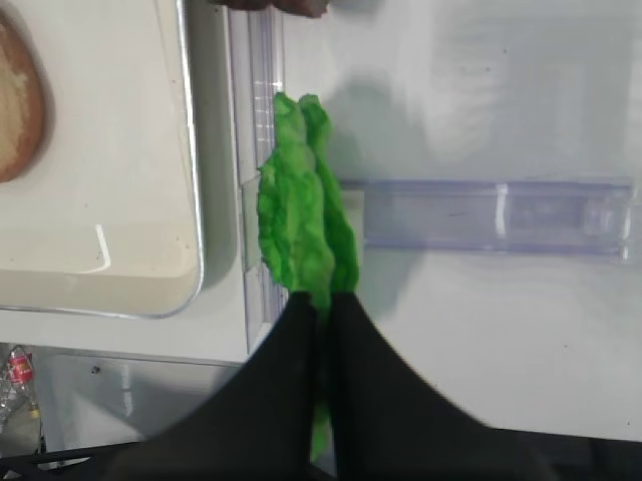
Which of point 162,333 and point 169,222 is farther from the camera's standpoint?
point 162,333

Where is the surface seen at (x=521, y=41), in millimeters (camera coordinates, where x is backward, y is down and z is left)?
(-201, -75, -80)

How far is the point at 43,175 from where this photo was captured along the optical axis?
0.814 feet

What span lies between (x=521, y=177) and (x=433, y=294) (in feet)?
0.22

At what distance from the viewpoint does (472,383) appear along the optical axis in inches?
9.83

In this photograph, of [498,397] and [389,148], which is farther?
[498,397]

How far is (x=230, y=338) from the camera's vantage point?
0.26 metres

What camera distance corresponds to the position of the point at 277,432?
62mm

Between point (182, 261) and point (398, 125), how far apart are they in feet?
0.42

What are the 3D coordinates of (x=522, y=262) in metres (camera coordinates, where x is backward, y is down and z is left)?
(-0.227, 0.017, -0.092)

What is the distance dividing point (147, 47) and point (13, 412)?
3.482ft

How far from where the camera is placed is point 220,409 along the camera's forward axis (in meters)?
0.07

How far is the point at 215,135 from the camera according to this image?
0.23m

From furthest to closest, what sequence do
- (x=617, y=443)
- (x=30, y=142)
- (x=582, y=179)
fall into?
(x=617, y=443) → (x=30, y=142) → (x=582, y=179)

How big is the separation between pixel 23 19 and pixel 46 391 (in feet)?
1.64

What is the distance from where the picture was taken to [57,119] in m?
0.24

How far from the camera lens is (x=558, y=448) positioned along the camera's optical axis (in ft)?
0.86
